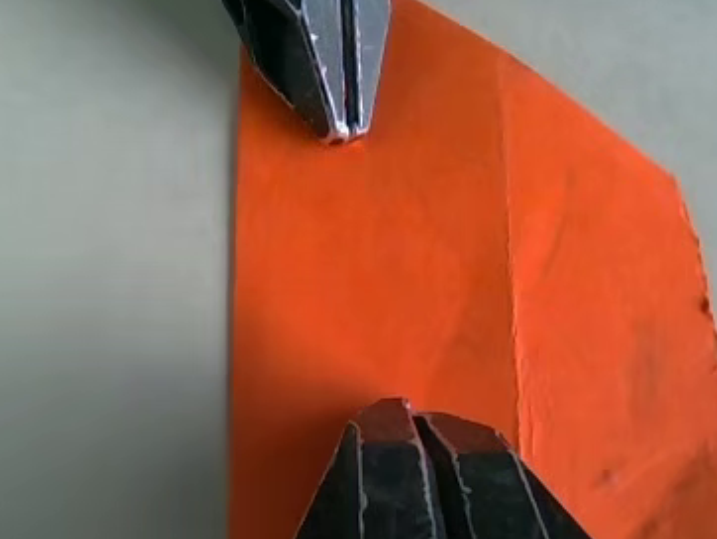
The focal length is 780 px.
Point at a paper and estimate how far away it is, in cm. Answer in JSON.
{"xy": [486, 262], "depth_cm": 11.5}
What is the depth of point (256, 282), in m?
0.11
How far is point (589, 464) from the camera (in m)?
0.10
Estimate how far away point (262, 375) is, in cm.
10.7
